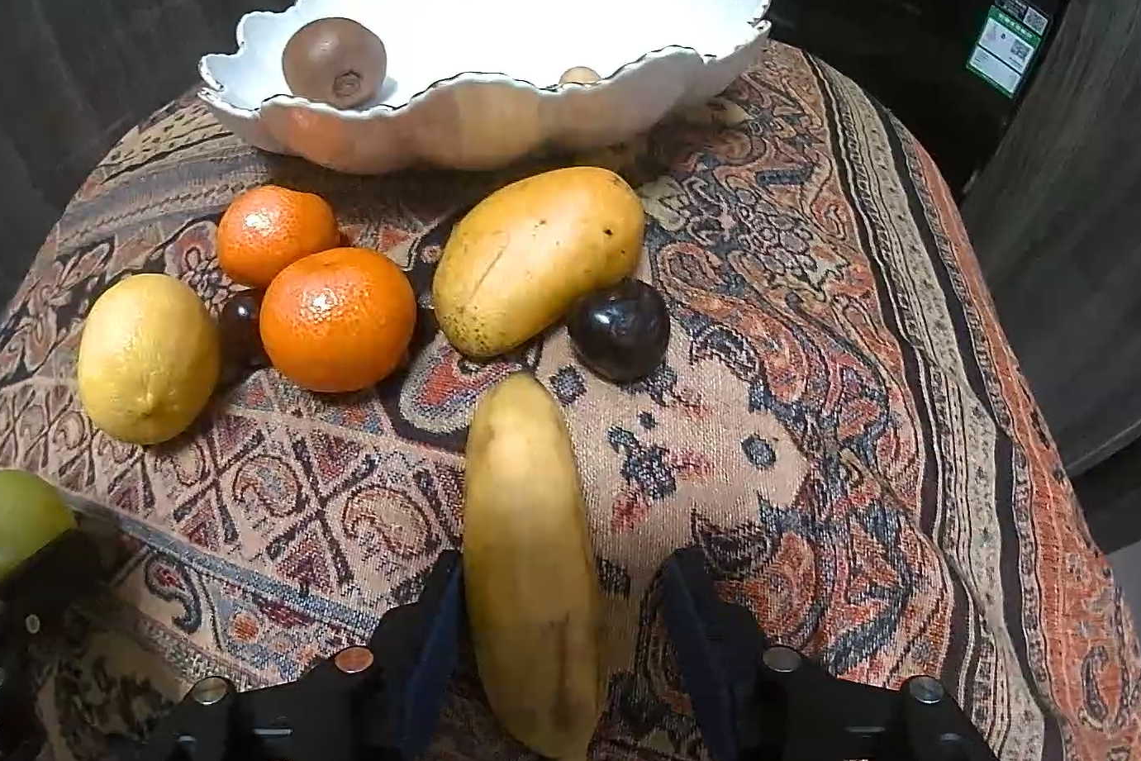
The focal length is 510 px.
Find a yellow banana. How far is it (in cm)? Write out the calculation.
Pixel: (529, 569)
Opposite edges: (465, 593), (596, 574)
Apparent span = √((596 - 465)² + (593 - 574)²) = 132 px
Actual span ≈ 2.9 cm
Depth = focal length · actual span / apparent span = 510 · 2.9 / 132 = 11.2 cm
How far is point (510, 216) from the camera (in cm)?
13.9
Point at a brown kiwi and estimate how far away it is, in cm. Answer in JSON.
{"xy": [335, 62], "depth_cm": 18.4}
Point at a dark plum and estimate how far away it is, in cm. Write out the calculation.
Pixel: (619, 330)
Opposite edges: (577, 355), (669, 315)
Apparent span = √((669 - 577)² + (355 - 315)²) = 100 px
Actual span ≈ 2.9 cm
Depth = focal length · actual span / apparent span = 510 · 2.9 / 100 = 14.8 cm
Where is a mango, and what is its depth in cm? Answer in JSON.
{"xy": [538, 256], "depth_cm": 13.7}
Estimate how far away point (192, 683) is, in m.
0.10
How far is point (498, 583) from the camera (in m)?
0.10
